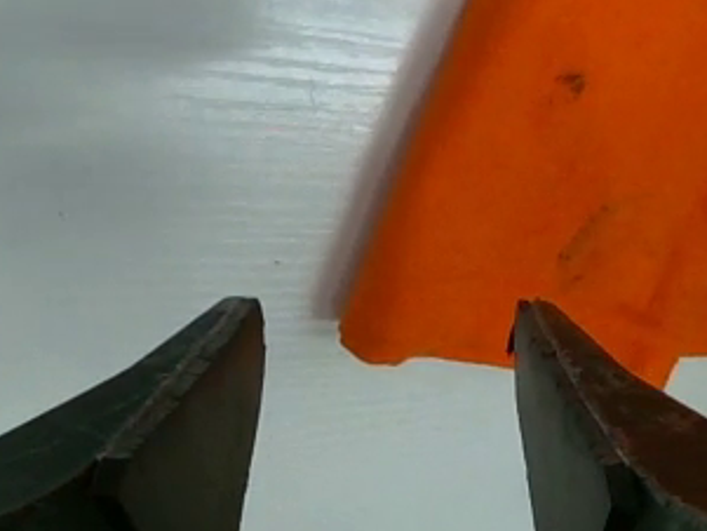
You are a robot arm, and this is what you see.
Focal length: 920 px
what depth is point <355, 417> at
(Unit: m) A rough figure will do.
As far as I can tell, point <355, 417> is 0.25 m from the camera.
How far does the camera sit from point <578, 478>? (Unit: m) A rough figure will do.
As far as I can tell, point <578, 478> is 0.09 m from the camera.
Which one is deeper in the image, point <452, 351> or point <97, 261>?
For point <97, 261> versus point <452, 351>, the deeper object is point <452, 351>.
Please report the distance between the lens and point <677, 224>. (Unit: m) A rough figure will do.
Relative to the camera, point <677, 224> sits at a depth of 0.25 m.
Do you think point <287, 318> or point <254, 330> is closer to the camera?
Comparing how far point <287, 318> and point <254, 330> are from the camera, the nearer is point <254, 330>.
